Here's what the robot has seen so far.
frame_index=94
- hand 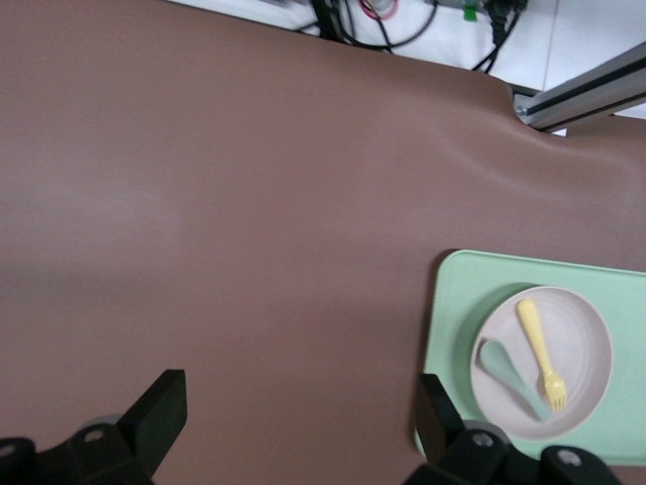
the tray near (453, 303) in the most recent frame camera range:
481mm
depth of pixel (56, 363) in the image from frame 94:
407mm
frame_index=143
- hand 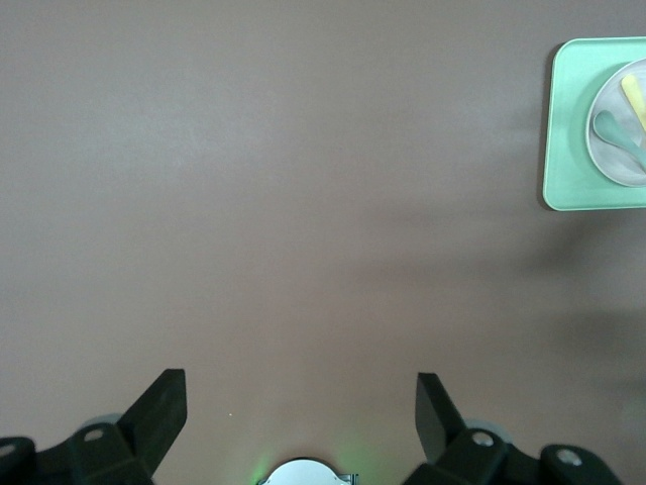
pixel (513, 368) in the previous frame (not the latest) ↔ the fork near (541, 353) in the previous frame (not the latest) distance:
41mm
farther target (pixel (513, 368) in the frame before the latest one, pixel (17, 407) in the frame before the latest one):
Pixel (513, 368) in the frame before the latest one
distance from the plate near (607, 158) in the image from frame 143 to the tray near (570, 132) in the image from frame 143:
74mm
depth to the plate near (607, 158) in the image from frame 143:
638mm
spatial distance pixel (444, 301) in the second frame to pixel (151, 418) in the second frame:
622mm
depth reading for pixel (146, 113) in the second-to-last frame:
413mm
